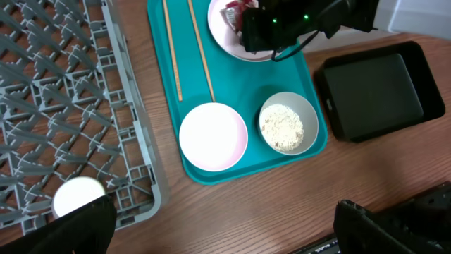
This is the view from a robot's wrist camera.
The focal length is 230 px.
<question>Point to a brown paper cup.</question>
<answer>Not visible</answer>
